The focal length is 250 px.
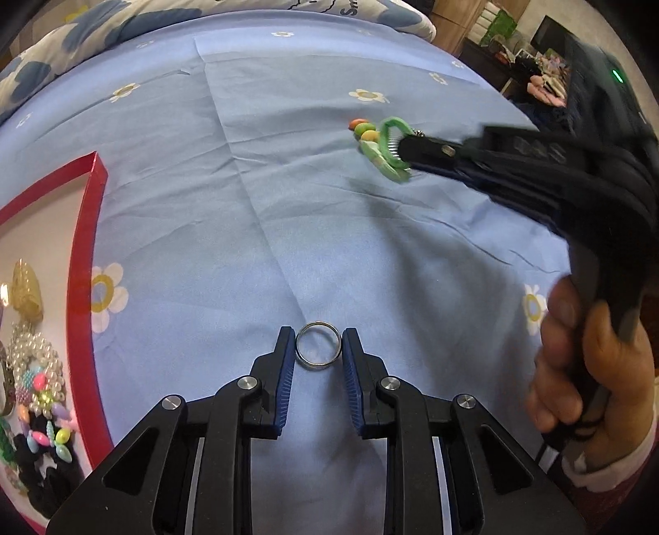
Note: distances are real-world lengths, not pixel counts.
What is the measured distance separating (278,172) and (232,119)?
0.278 ft

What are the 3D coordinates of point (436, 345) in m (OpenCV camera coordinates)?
(0.072, 0.045, 0.139)

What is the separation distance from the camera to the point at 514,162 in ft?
0.245

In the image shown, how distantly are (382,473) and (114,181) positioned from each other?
0.902ft

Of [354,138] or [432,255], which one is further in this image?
[354,138]

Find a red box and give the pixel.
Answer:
[85, 264]

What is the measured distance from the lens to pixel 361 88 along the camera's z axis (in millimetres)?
269

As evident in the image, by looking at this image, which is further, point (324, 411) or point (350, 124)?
point (350, 124)

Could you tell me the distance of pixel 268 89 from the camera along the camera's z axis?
228mm

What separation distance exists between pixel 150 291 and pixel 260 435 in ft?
0.344

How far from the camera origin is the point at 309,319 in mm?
135

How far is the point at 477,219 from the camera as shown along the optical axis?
7.79 inches

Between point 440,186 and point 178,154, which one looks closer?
point 178,154

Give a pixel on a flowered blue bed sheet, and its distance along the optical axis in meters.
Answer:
(330,214), 0.169 meters

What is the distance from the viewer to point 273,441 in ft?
0.336

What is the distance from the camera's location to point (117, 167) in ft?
0.509

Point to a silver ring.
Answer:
[318,345]

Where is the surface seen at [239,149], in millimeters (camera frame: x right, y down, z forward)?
(-62, -98, 181)

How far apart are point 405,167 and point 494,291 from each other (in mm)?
118

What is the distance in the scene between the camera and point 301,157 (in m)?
0.189
